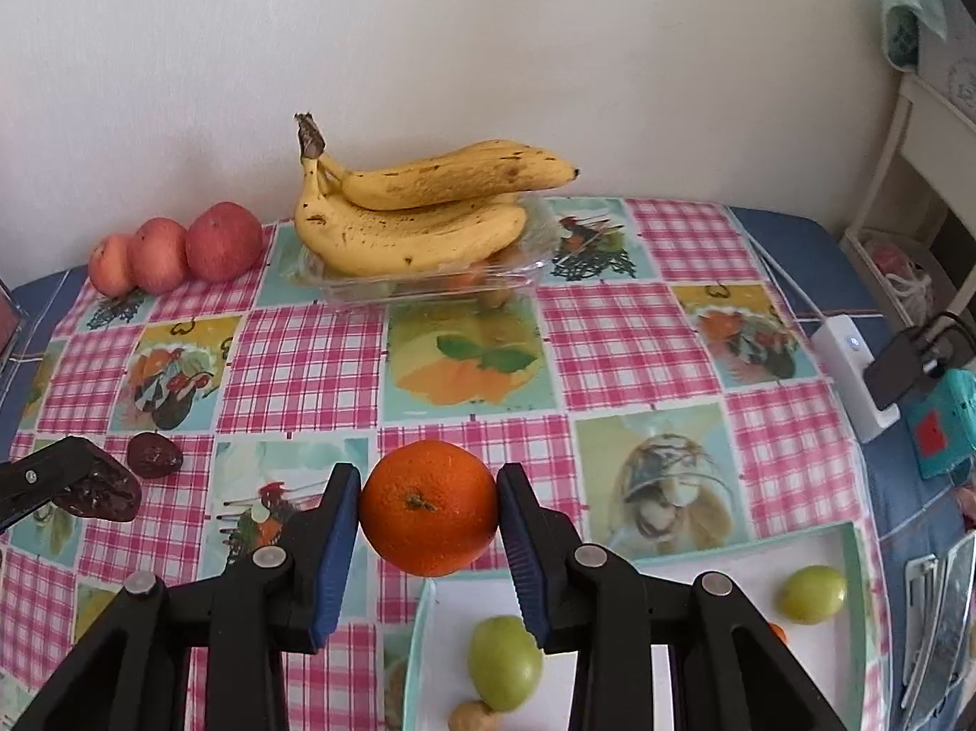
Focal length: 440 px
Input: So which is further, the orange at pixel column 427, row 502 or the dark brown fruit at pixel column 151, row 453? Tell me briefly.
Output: It's the dark brown fruit.
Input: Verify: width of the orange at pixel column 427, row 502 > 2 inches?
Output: no
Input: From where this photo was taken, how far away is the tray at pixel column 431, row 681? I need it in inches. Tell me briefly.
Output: About 7.5 inches from the camera.
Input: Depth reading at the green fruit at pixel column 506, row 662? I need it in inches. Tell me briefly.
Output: Roughly 6.5 inches from the viewpoint.
